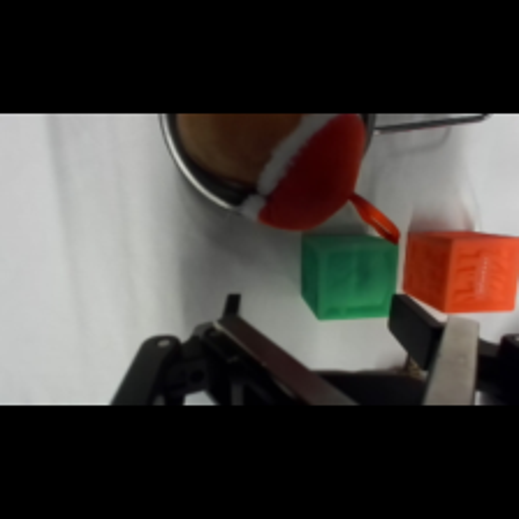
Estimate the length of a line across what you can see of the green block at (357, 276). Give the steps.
Physical size ~ 6.7 cm
Opposite edges: (302, 276), (395, 276)
Size in the image = 395 - 302 = 93 px
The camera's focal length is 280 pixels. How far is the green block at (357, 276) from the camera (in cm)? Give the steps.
Depth = focal length * physical size / size in the image = 280 * 6.7 / 93 = 20.2 cm
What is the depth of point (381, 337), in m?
0.25
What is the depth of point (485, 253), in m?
0.18
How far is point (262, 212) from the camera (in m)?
0.16
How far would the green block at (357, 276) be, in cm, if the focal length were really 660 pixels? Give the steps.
Depth = focal length * physical size / size in the image = 660 * 6.7 / 93 = 47.5 cm
